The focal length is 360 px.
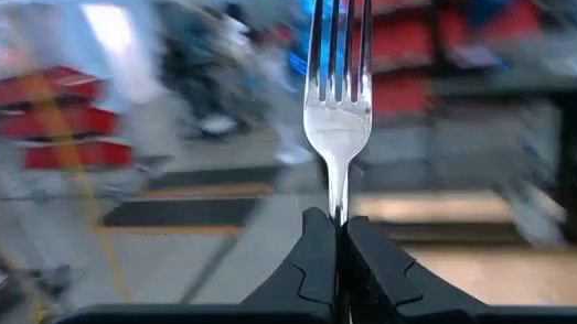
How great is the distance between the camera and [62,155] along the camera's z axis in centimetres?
339.1

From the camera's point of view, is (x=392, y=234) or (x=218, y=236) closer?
(x=392, y=234)

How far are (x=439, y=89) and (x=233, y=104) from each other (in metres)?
3.396

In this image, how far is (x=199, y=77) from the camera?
13.382 ft

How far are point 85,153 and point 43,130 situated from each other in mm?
417

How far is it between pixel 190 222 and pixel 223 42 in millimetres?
2229

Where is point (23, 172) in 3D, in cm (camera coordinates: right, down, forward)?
(-252.9, 10.3, 355.7)

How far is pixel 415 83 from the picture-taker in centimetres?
221.8

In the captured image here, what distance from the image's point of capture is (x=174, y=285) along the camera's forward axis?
6.569 feet

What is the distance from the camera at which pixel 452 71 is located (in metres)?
1.056

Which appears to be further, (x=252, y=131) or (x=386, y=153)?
(x=252, y=131)

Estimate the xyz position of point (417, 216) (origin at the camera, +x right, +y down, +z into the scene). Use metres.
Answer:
(0.258, 0.109, 0.696)

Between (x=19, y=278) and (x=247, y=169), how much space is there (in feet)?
5.825

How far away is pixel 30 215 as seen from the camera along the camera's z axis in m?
3.413

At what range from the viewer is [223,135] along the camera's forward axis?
168.44 inches

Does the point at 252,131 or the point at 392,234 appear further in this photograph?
the point at 252,131

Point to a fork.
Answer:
(338, 127)

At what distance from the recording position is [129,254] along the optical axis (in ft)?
7.931
